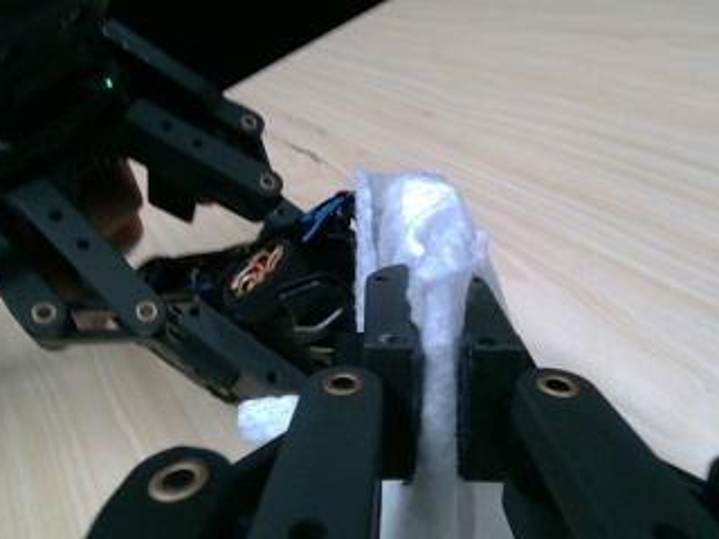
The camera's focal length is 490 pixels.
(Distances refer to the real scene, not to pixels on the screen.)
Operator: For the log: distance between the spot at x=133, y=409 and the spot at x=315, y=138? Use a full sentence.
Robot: The segment joining the spot at x=133, y=409 and the spot at x=315, y=138 has a length of 22.6 cm.
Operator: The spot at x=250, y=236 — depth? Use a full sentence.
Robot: Measured from the camera, the spot at x=250, y=236 is 30.5 cm away.
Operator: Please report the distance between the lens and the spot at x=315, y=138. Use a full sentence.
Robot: From the lens, the spot at x=315, y=138 is about 36.8 cm away.
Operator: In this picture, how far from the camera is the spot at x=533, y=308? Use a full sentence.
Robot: The camera is separated from the spot at x=533, y=308 by 20.9 cm.
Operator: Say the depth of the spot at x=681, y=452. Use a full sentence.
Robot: The camera sees the spot at x=681, y=452 at a depth of 15.5 cm.
